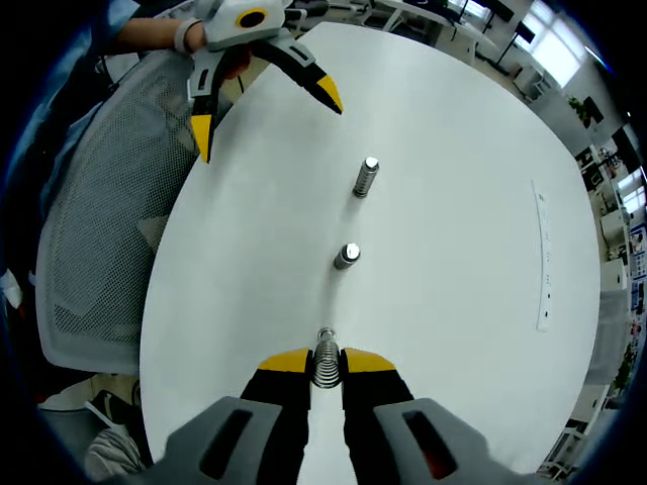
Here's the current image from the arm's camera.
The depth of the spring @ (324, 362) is ninety-five millimetres.
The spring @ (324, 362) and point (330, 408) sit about one hundred forty-one millimetres from each other.
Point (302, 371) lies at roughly seventy-nine millimetres from the camera.
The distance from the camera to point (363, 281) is two hundred twelve millimetres.
